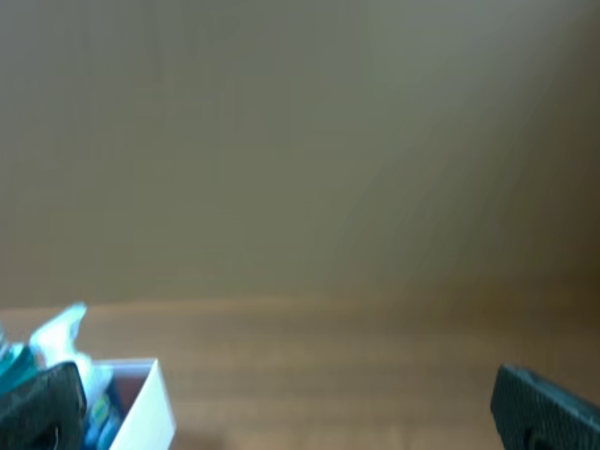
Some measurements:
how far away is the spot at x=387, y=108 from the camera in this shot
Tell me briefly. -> 23.5 inches or so.
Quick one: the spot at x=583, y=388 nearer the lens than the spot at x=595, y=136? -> yes
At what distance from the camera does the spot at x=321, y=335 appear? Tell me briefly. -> The spot at x=321, y=335 sits about 23.5 inches away.
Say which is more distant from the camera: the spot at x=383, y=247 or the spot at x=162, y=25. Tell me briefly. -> The spot at x=383, y=247, I'd say.
